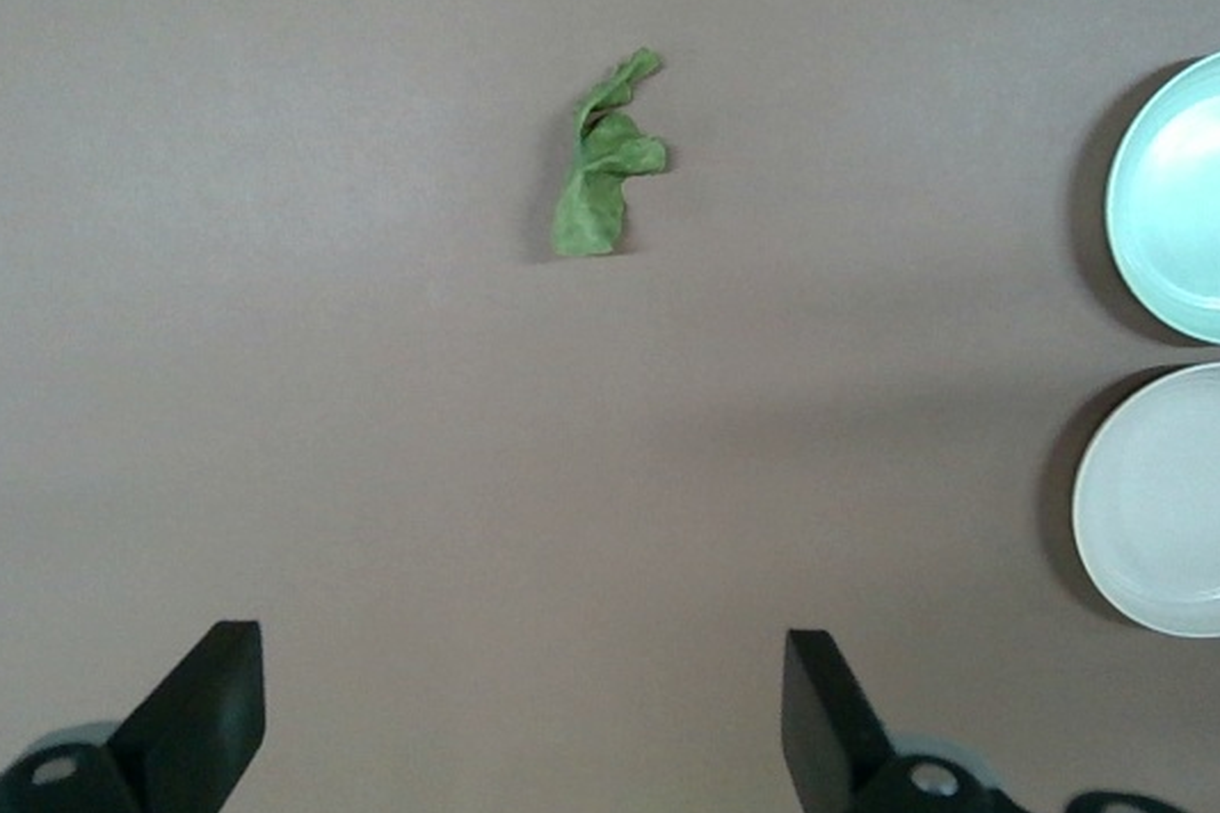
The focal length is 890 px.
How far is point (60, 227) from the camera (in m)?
0.612
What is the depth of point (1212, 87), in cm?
58.0
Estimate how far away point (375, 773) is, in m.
0.669
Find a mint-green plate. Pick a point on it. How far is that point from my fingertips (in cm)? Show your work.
Where the fingertips would meet: at (525, 673), depth ≈ 16.4 cm
Mint-green plate: at (1205, 190), depth ≈ 59.3 cm
Forward = object depth - fingertip depth = 59.3 - 16.4 = 42.9 cm
Right of the fingertips ≈ 43.2 cm
Down from the fingertips ≈ -16.2 cm
Total distance = sqrt(forward^2 + right^2 + down^2) = sqrt(42.9^2 + 43.2^2 + (-16.2)^2) = 63.0 cm
